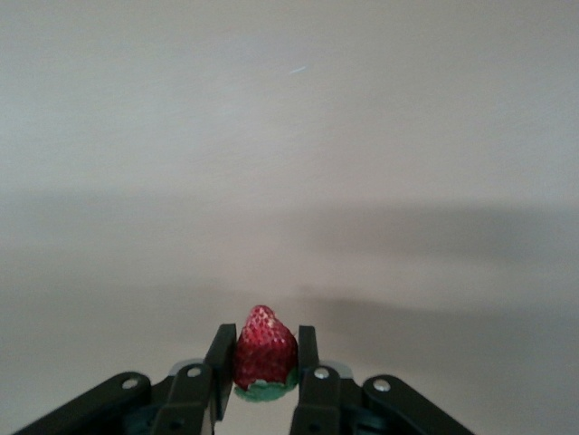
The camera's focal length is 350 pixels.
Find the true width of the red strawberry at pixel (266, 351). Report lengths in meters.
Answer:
0.024
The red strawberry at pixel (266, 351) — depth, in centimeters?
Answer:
13.4
